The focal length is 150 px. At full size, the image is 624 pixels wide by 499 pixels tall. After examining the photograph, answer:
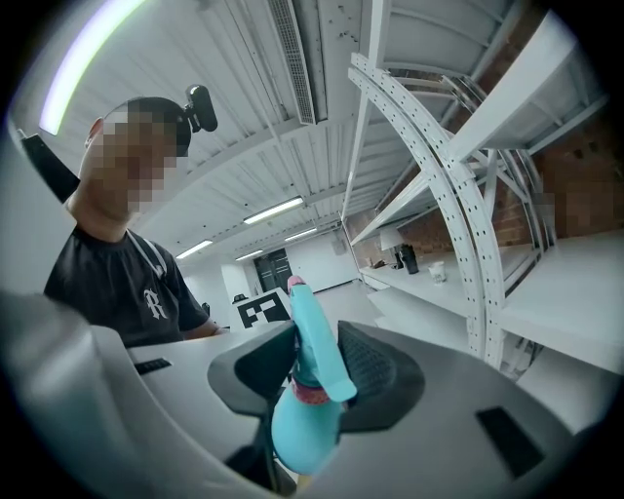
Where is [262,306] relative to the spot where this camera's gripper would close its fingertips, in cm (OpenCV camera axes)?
(-5.7, 1.5, 6.0)

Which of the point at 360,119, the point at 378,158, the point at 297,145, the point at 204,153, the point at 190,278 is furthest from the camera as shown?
the point at 190,278

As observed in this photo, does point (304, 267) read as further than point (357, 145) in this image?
Yes

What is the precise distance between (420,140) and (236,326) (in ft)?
1.952

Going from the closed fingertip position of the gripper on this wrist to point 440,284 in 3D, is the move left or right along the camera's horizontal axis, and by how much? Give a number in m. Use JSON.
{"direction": "right", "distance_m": 0.565}

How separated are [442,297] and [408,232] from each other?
59.27 inches

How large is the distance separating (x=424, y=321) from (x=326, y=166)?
9.175 feet

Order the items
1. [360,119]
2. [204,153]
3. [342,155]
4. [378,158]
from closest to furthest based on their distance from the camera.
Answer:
[360,119], [378,158], [204,153], [342,155]

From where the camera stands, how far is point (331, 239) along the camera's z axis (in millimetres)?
6065

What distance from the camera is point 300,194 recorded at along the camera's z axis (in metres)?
3.358

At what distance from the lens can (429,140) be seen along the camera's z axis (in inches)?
11.23

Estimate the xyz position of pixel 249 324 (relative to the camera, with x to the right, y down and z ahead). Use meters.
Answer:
(-0.074, 0.083, 0.147)

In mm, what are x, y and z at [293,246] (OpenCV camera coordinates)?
(-892, -178, 6079)

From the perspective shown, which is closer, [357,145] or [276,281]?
[357,145]

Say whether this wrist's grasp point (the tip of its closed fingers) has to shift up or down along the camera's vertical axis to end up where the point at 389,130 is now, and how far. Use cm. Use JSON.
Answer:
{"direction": "up", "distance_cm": 74.4}

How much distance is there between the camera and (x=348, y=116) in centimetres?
122.8

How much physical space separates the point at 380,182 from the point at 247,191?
229.3 cm

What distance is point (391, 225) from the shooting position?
1283mm

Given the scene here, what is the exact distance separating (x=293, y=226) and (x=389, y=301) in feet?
14.979

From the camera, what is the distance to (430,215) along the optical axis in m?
1.187

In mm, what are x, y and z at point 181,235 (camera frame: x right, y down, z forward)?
(-3295, -372, 2892)

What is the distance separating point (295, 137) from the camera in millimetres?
1711

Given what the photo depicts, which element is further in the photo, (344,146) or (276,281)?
(276,281)

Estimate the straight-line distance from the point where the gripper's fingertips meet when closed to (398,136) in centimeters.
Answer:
112.4

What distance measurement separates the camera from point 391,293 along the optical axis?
6.311ft

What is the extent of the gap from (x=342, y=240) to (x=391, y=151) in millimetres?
5212

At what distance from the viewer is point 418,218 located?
1.387m
